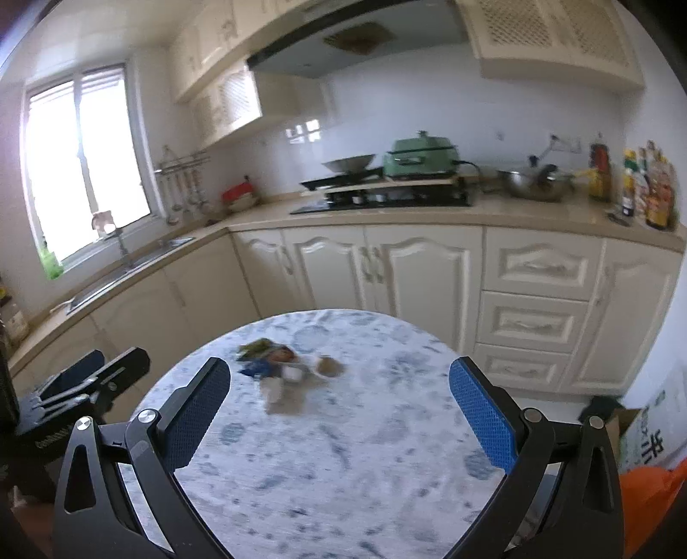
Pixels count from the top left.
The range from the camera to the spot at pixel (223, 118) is 1.32 m.
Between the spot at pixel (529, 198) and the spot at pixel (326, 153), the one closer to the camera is the spot at pixel (529, 198).
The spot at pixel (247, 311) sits 1.52 m from the camera.
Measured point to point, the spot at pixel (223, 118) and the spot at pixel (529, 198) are 1.67 m apart.
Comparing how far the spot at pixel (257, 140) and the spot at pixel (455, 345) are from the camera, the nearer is the spot at pixel (455, 345).
